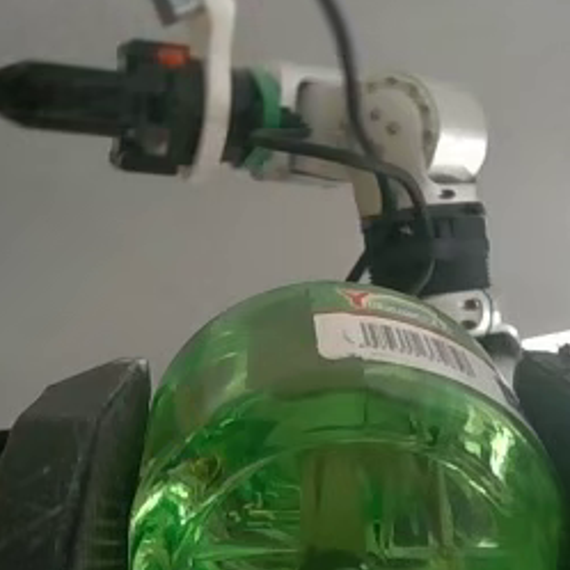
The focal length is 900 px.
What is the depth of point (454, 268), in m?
0.402
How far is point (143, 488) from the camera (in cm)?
8.5
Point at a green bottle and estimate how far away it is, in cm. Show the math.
Pixel: (346, 511)
Endpoints: (137, 503), (560, 525)
Span in pixels = sqrt((560 - 137)^2 + (525 - 503)^2) = 424 px
Real span ≈ 3.9 cm
Depth = focal length * real span / span in pixels = 900 * 3.9 / 424 = 8.3 cm
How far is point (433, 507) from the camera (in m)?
0.081
